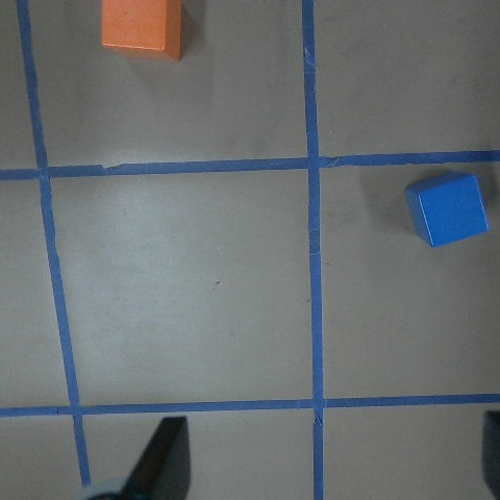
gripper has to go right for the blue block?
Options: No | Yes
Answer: Yes
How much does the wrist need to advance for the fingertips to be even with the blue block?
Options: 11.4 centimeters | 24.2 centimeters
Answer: 24.2 centimeters
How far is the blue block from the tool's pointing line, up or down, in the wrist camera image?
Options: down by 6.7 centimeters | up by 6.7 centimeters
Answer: up by 6.7 centimeters
